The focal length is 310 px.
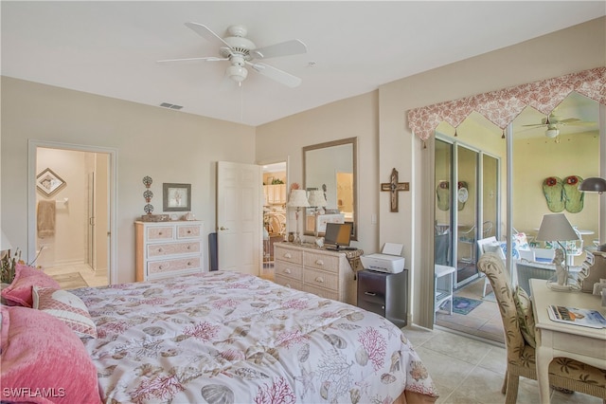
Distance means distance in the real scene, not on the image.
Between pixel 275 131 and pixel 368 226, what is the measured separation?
244cm

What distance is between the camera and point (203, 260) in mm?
4750

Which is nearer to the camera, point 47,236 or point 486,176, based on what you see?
point 486,176

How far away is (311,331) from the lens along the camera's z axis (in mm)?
1673

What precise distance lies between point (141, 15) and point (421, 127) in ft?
9.03

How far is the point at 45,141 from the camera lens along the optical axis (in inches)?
147

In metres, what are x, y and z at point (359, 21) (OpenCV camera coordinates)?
(0.44, -1.40, 2.44)

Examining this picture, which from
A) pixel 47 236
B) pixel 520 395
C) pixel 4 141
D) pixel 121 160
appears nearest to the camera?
pixel 520 395

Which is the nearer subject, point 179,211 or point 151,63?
point 151,63

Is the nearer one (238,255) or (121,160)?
(121,160)

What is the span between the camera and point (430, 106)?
10.9 feet

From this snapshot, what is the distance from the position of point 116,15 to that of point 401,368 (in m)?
3.11

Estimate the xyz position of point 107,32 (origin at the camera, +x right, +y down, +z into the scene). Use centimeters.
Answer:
(-162, -140, 261)

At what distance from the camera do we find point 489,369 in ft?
8.45

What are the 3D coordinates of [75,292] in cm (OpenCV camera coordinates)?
(-172, 68, 237)

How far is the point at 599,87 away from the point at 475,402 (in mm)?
2505

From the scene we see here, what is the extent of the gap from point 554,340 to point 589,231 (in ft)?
4.98

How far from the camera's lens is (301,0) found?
7.16 feet

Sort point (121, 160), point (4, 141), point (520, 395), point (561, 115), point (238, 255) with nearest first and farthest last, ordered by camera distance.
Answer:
1. point (520, 395)
2. point (561, 115)
3. point (4, 141)
4. point (121, 160)
5. point (238, 255)

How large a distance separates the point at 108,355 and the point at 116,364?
0.13 metres

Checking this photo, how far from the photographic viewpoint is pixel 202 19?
7.90 feet

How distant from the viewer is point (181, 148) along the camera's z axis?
16.0ft

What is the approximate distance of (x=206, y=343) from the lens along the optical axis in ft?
5.02
